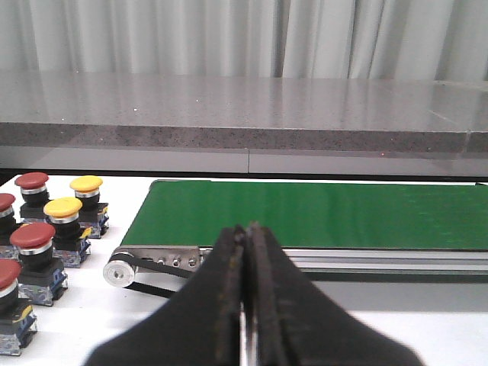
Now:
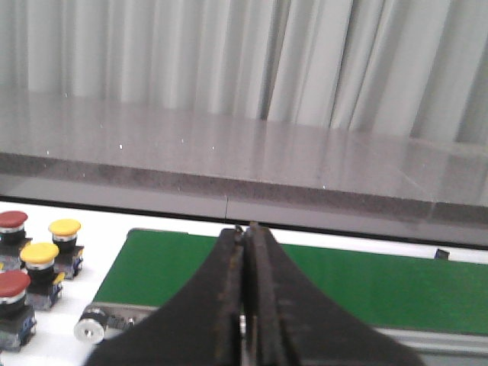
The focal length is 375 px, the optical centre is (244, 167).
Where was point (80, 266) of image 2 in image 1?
[106, 224]
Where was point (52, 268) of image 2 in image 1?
[77, 222]
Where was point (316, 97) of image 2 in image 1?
[331, 46]
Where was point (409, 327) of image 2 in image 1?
[455, 248]
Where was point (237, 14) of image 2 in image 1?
out of view
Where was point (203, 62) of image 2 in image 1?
[210, 22]
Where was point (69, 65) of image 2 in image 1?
[76, 41]
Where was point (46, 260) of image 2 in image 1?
[70, 213]
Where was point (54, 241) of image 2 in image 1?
[77, 197]
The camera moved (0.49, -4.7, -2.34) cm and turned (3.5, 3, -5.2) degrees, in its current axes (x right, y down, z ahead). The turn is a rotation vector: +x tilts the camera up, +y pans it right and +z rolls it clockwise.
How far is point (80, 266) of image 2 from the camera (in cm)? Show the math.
In image 1: (106, 224)
Lens distortion: small
With the camera's turn undone = (106, 224) rotated by (-3.5, -3, 5.2) degrees = (76, 235)
Shift in y = 235 − 266 = -31 px
Pixels from centre = 235 − 167 = 68 px
Depth = (focal length × move down − pixels from centre × move ahead) ÷ shift = (375 × (-4.7) − 68 × (-2.34)) ÷ (-31) = (-1762.5 − (-159.12)) ÷ (-31) = -1603.38 ÷ (-31) = 51.7 cm
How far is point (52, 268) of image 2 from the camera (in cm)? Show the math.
In image 1: (77, 222)
Lens distortion: small
With the camera's turn undone = (77, 222) rotated by (-3.5, -3, 5.2) degrees = (46, 230)
Shift in y = 230 − 268 = -38 px
Pixels from centre = 230 − 167 = 63 px
Depth = (focal length × move down − pixels from centre × move ahead) ÷ shift = (375 × (-4.7) − 63 × (-2.34)) ÷ (-38) = (-1762.5 − (-147.42)) ÷ (-38) = -1615.08 ÷ (-38) = 42.5 cm
